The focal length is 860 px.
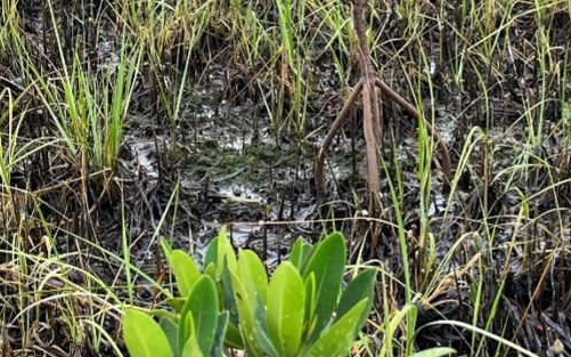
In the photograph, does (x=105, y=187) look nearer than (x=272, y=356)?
No

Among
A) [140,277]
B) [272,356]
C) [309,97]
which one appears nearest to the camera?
[272,356]

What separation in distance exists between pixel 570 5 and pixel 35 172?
1.61 meters

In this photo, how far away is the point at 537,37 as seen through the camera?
245cm

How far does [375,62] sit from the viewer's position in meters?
2.45

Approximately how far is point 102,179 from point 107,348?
0.55 metres

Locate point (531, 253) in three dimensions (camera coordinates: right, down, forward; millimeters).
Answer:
(461, 142, 1584)

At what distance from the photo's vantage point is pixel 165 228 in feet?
6.09

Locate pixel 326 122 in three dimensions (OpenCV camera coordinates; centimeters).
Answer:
(11, -14, 222)

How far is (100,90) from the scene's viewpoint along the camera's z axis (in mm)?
2385

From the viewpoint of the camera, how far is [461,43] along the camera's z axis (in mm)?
2455

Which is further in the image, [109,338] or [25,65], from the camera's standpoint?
[25,65]

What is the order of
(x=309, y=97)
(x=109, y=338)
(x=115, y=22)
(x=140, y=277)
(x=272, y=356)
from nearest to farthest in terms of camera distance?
(x=272, y=356)
(x=109, y=338)
(x=140, y=277)
(x=309, y=97)
(x=115, y=22)

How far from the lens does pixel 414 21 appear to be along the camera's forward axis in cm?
253

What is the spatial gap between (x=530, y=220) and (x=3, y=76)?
4.98 ft

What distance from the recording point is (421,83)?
2233mm

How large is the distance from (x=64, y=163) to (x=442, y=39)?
112 centimetres

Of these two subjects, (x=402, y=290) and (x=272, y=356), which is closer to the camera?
(x=272, y=356)

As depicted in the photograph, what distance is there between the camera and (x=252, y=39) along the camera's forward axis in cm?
251

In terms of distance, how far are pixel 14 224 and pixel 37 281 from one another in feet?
0.69

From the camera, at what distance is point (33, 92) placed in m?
2.29

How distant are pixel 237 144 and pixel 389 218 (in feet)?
1.76

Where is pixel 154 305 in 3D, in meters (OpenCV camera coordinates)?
(-0.22, 0.22, 1.53)
